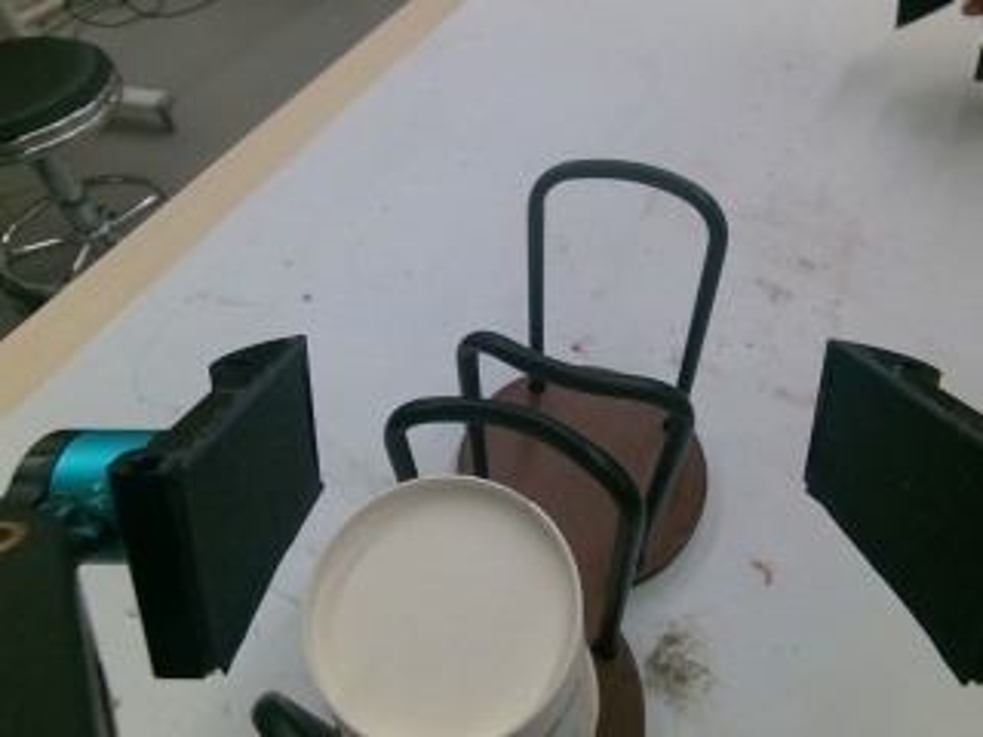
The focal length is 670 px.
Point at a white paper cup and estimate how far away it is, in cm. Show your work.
Pixel: (446, 652)
Endpoints: (308, 606), (579, 606)
Size in the image = 579 − 308 = 271 px
Physical size ≈ 5.3 cm
Depth = focal length × physical size / size in the image = 670 × 5.3 / 271 = 13.1 cm
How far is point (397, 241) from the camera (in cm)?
40.2
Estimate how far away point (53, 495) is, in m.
0.076
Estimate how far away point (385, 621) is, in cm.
12.8
